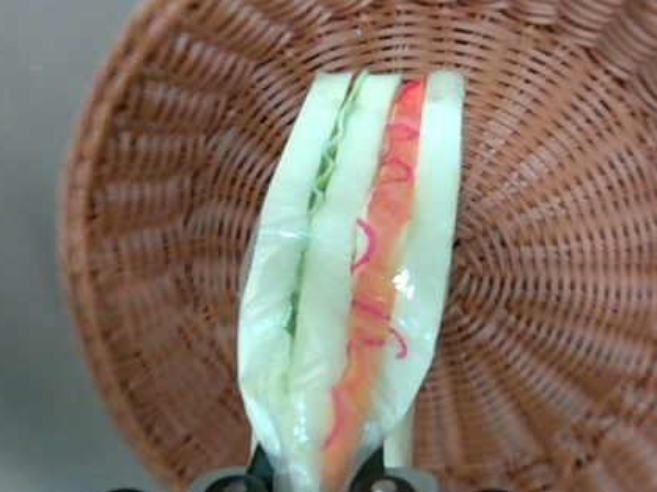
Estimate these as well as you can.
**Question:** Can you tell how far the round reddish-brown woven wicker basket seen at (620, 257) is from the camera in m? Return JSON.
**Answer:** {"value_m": 0.247}

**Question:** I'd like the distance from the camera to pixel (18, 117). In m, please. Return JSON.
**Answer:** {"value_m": 0.310}

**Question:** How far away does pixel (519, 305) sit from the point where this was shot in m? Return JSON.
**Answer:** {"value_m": 0.264}

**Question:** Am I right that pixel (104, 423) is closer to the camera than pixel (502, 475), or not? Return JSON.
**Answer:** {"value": false}

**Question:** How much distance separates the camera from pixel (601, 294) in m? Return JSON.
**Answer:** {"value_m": 0.252}

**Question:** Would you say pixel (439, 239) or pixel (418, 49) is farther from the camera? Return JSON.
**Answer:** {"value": "pixel (418, 49)"}

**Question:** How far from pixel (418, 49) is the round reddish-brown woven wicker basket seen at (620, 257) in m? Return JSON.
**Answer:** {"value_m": 0.120}

